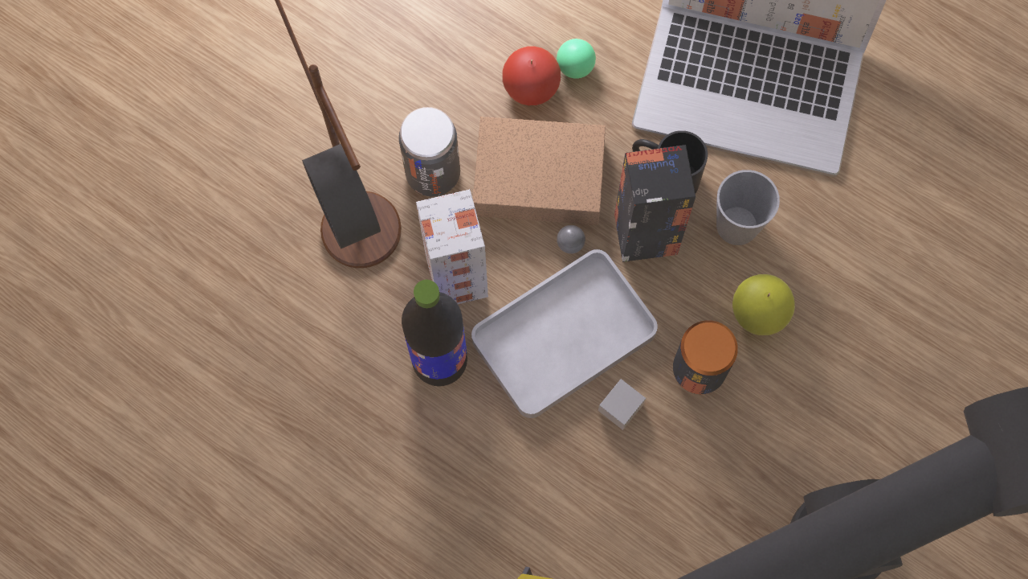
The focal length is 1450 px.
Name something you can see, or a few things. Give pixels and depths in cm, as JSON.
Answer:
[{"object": "jar", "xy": [430, 151], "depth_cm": 192.3}, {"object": "block", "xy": [622, 404], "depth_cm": 193.0}]

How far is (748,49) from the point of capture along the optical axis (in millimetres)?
2112

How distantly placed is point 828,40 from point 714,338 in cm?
52.2

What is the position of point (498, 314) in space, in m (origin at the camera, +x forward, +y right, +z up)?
(1.976, -0.021, -0.033)

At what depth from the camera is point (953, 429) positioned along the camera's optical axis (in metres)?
1.950

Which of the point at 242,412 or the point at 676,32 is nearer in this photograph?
the point at 242,412

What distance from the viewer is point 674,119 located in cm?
207.9

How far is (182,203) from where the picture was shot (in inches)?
80.87

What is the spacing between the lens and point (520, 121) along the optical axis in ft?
6.683

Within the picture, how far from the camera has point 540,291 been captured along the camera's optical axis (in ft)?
6.591

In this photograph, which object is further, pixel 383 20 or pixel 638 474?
pixel 383 20

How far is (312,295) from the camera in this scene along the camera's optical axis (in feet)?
6.599

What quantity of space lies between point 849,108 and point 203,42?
94.6cm

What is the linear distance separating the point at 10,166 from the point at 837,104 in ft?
3.904

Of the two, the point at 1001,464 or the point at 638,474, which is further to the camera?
the point at 638,474

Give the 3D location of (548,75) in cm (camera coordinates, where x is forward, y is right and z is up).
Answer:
(203.8, 4.9, 30.1)

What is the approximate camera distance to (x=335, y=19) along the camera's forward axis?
214.4 cm

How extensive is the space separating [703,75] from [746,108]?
78mm
